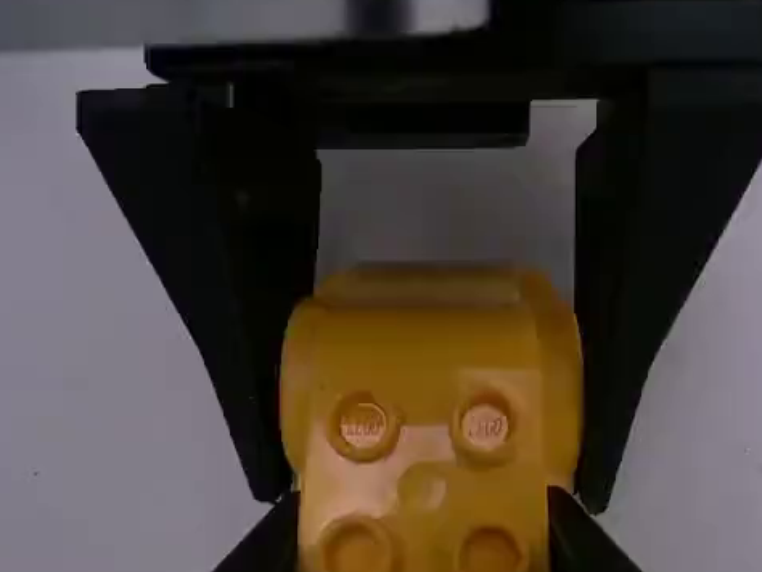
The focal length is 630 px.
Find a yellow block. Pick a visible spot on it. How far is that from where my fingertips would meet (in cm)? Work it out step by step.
Where the fingertips would meet: at (429, 526), depth ≈ 9.5 cm
Yellow block: at (431, 379), depth ≈ 8.6 cm
Forward = object depth - fingertip depth = 8.6 - 9.5 = -0.9 cm
Right of the fingertips ≈ 0.0 cm
Down from the fingertips ≈ -2.3 cm
Straight-line distance = √(forward² + right² + down²) = √((-0.9)² + 0.0² + (-2.3)²) = 2.5 cm
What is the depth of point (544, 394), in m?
0.091
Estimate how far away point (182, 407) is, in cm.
15.2
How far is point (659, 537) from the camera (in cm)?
13.1
